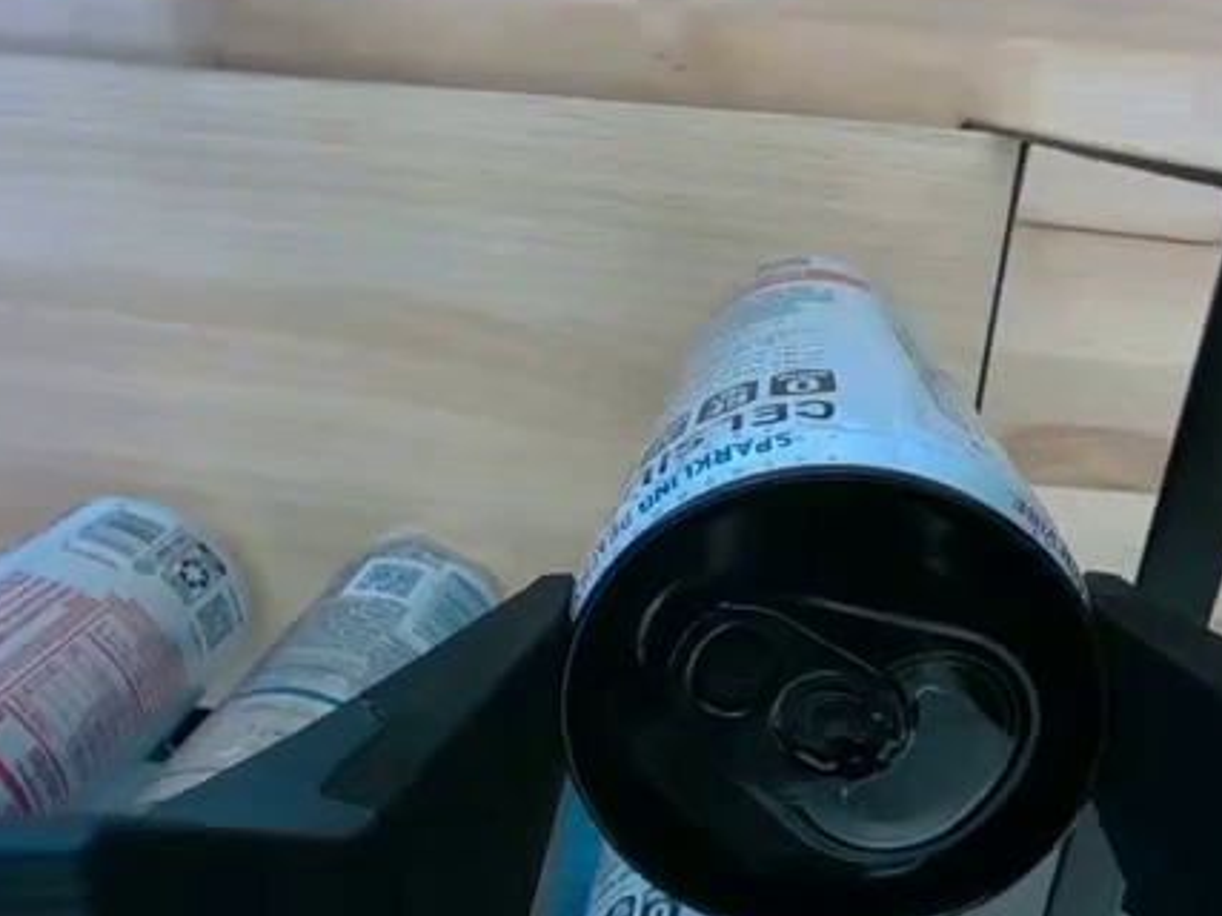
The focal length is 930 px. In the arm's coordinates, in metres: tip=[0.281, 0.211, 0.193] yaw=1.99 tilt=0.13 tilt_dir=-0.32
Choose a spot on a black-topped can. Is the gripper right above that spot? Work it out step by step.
Black-topped can: pixel (834, 685)
Going straight down, the gripper lands at: (832, 631)
Offset right in the image ≈ -0.001 m
Offset up in the image ≈ 0.006 m (measured parallel to the ground, though from here the point appears below the landing spot)
Image right, in the arm's axes = (cos(yaw), sin(yaw)) = (cos(1.99), sin(1.99)) = (-0.407, 0.913)
Image up, in the arm's axes = (-sin(yaw), cos(yaw)) = (-0.913, -0.407)
Move = offset right · image right + offset up · image up = -0.001 · (-0.407, 0.913) + 0.006 · (-0.913, -0.407) = (-0.005, -0.003) m
Goal = tip + move = (0.281, 0.211) + (-0.005, -0.003) = (0.276, 0.208) m
Length of the move = √((-0.005)² + (-0.003)²) = 0.006 m
Lined up (within 0.02 m)? 0.006 < 0.02, so yes
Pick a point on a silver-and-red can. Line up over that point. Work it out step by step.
Silver-and-red can: pixel (21, 682)
Going straight down, the gripper lands at: (832, 631)
Offset right in the image ≈ -0.180 m
Offset up in the image ≈ -0.069 m
Image right, in the arm's axes = (cos(yaw), sin(yaw)) = (cos(1.99), sin(1.99)) = (-0.407, 0.913)
Image up, in the arm's axes = (-sin(yaw), cos(yaw)) = (-0.913, -0.407)
Move = offset right · image right + offset up · image up = -0.180 · (-0.407, 0.913) + (-0.069) · (-0.913, -0.407) = (0.136, -0.136) m
Goal = tip + move = (0.281, 0.211) + (0.136, -0.136) = (0.417, 0.075) m
Length of the move = √(0.136² + (-0.136)²) = 0.192 m
Lined up to begin with (within 0.02 m)? 0.192 ≥ 0.02, so no
